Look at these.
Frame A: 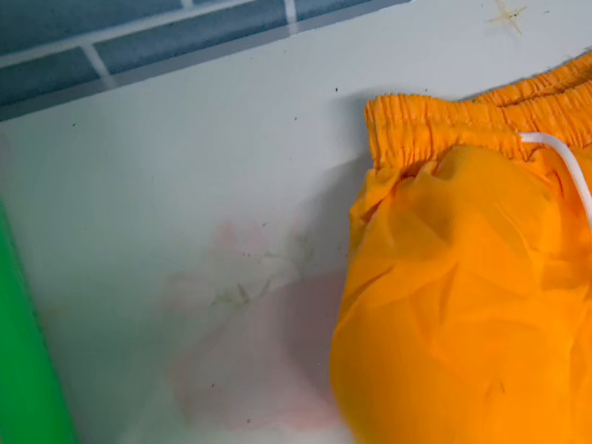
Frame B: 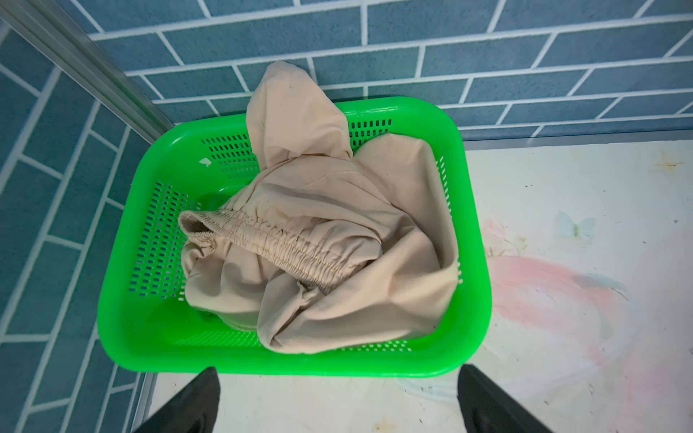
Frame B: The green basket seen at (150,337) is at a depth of 0.260 metres.
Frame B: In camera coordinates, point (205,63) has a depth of 0.280 metres.
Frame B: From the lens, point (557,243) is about 0.311 metres away.
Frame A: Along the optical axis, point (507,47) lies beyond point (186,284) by 0.057 metres.
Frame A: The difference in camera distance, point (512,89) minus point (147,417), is 0.062 metres.
